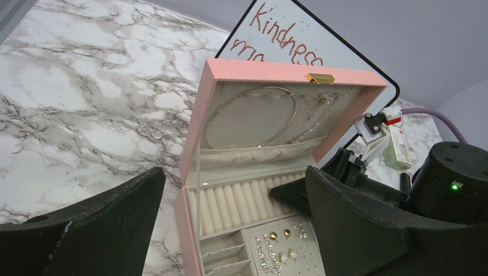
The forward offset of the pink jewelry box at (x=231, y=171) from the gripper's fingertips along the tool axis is 10.9 centimetres.
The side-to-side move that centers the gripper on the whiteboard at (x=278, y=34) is 6.7 centimetres to the right.
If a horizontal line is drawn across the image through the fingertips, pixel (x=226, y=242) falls below it.
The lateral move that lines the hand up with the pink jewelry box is 1.3 centimetres to the left.
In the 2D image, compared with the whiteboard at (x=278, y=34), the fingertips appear lower.
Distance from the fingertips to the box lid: 16.1 centimetres.
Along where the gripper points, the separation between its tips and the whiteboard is 34.3 centimetres.
